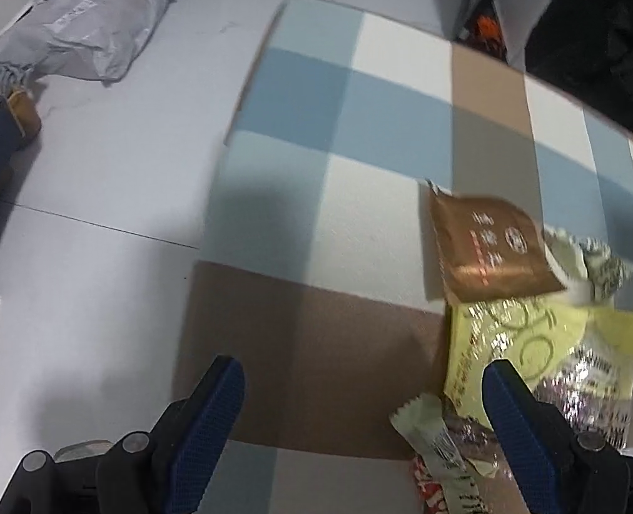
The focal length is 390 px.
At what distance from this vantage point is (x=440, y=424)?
0.127 m

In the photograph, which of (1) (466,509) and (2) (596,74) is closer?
(1) (466,509)

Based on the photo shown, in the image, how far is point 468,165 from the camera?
0.625ft

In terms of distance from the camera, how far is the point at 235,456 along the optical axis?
0.404 ft

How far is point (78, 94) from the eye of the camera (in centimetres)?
63.6

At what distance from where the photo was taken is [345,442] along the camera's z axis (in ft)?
0.434

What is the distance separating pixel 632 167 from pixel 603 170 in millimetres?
55

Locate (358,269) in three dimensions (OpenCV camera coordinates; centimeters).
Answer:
(1.7, 0.5, 15.7)

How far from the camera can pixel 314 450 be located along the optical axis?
0.129 meters

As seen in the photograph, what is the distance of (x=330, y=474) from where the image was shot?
12.7 centimetres

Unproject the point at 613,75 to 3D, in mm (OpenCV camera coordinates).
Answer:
(337, -218, 313)

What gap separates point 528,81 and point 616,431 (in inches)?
9.60

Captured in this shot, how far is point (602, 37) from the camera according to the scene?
0.305m

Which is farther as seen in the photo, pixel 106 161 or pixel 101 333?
pixel 106 161

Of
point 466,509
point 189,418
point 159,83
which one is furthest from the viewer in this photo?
point 159,83

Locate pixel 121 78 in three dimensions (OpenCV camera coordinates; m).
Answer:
(-0.414, -0.368, 0.669)

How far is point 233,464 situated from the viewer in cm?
12.2

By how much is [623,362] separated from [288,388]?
0.178 metres

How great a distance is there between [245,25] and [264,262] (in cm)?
85.1

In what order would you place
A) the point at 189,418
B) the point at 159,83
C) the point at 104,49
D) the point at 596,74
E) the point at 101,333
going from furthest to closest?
the point at 159,83 > the point at 104,49 > the point at 101,333 > the point at 596,74 > the point at 189,418

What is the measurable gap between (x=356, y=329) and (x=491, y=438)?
77 millimetres

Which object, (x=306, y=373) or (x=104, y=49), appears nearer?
(x=306, y=373)

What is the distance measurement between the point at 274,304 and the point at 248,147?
0.234ft
